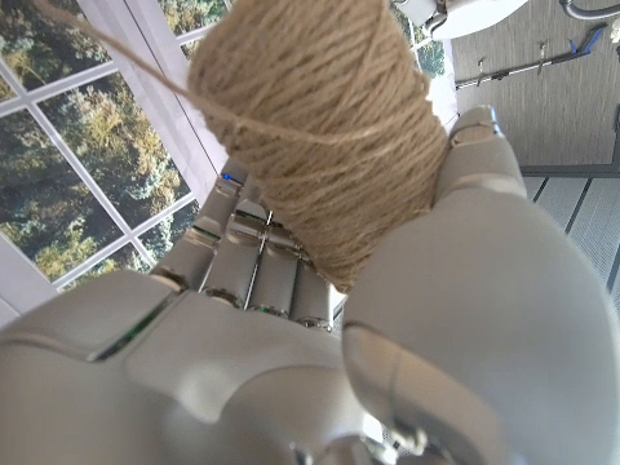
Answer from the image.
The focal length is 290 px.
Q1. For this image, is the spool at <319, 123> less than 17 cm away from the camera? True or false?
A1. true

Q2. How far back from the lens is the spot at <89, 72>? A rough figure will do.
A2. 40 cm

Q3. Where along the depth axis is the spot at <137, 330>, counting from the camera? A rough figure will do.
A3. 6 cm

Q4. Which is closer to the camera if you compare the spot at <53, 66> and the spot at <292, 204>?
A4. the spot at <292, 204>

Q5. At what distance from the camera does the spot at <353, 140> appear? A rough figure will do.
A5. 8 cm

